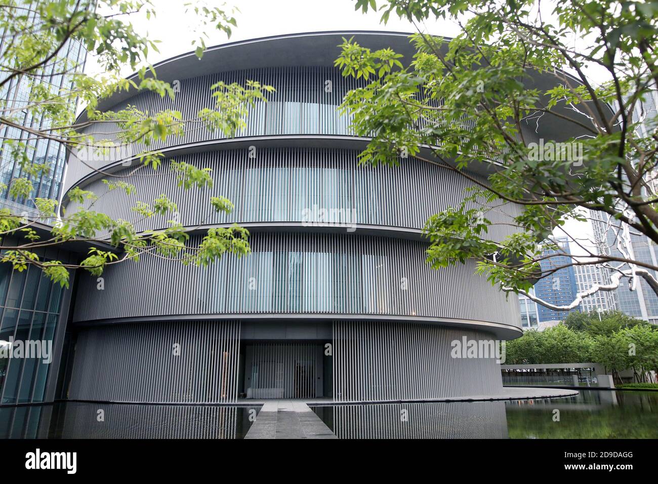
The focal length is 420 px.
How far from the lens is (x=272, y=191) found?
60.7 feet

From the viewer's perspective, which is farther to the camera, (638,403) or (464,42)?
(638,403)

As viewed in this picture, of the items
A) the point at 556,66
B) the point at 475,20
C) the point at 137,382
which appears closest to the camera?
the point at 475,20

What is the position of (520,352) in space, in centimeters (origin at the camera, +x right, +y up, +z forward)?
(2207, -1272, 4875)

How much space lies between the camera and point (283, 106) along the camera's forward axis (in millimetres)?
19672

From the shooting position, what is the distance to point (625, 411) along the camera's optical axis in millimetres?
13992

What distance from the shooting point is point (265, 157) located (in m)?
19.1

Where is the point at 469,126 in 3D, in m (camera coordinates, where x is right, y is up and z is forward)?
(6.63, 5.43, 19.91)

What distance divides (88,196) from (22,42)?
3.74 metres

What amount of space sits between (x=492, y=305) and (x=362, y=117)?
16756mm

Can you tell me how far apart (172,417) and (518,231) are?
788 inches

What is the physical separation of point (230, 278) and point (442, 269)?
30.9ft

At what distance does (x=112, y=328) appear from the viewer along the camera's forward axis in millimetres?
19688

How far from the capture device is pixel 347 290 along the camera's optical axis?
58.2 feet

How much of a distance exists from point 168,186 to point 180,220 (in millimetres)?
2024

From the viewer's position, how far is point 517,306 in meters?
24.6

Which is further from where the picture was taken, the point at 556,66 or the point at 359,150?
the point at 359,150

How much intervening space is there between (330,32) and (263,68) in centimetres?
401

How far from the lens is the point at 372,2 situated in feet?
16.6

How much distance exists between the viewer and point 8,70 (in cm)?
530

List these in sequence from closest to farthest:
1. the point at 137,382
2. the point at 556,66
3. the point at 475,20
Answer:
the point at 475,20 → the point at 556,66 → the point at 137,382

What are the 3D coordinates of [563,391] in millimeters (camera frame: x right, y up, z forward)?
(15244, -9686, 27422)
